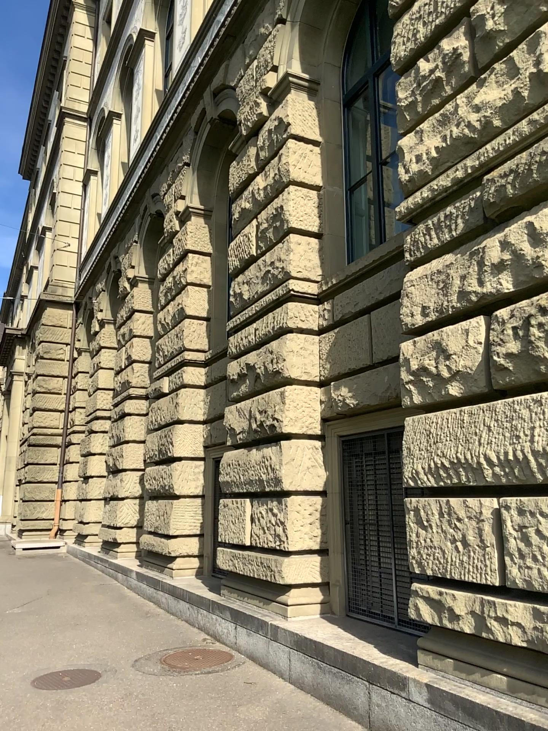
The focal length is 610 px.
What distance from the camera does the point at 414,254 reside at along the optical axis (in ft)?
14.0

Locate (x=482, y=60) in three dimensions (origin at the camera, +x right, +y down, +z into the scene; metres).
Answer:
(1.29, -1.84, 3.76)

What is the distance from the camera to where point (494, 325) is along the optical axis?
3.35 m

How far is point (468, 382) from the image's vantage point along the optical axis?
349cm

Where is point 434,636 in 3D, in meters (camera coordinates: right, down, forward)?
(0.93, 1.62, 3.53)

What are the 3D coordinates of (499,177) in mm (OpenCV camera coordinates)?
(1312, -1045, 3525)

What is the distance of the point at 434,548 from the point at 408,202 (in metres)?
2.30

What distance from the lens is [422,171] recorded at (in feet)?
13.6

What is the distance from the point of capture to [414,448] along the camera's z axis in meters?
3.84

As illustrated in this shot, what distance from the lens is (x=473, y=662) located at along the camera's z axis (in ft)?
10.8

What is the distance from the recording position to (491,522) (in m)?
3.21

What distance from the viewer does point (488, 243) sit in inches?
138

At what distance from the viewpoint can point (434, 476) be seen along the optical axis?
3646mm

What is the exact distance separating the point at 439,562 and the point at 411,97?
3133mm
